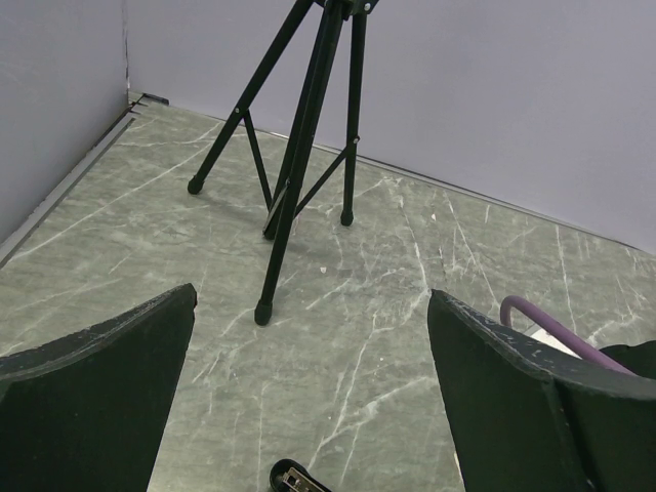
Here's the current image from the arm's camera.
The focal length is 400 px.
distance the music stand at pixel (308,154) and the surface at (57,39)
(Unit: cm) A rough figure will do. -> ~35 centimeters
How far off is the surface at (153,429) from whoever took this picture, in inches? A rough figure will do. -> ~4 inches
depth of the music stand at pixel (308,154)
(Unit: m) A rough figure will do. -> ~0.36 meters
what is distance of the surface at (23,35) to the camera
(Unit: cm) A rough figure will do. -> ~41 centimeters
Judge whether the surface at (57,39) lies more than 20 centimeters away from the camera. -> yes
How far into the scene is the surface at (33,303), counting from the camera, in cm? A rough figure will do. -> ~38 centimeters
